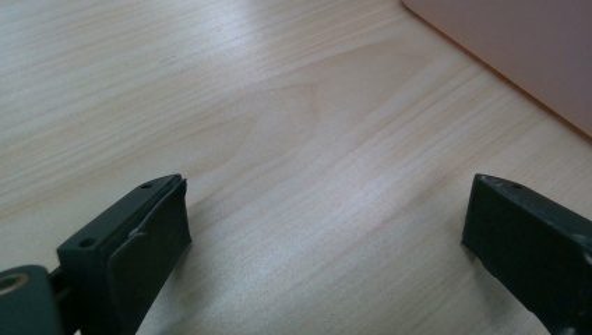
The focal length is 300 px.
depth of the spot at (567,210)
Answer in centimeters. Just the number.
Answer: 6.4
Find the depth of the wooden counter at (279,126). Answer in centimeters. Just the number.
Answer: 12.0
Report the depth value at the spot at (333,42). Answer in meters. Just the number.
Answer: 0.142
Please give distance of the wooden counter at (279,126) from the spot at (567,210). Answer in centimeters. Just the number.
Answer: 8.9
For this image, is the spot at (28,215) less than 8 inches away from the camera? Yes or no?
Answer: Yes
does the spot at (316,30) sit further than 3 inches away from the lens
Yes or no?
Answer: Yes
